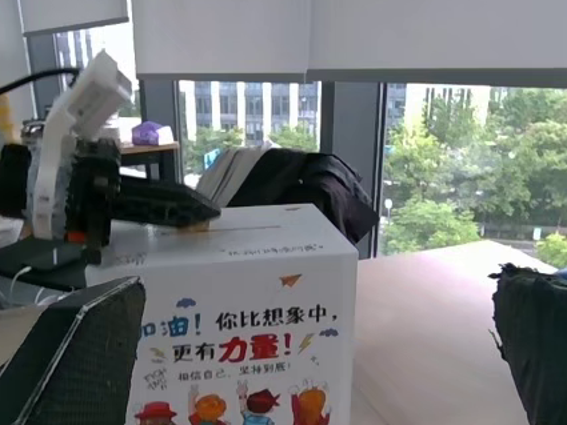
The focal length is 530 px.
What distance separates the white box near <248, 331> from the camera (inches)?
About 12.6 in
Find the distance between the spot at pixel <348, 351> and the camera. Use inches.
About 13.2 in
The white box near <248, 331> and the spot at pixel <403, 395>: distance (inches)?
About 6.5 in
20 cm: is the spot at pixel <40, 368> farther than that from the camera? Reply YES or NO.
NO
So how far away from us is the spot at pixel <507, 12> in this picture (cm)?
About 62.4 cm
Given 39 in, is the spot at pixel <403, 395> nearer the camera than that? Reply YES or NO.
YES
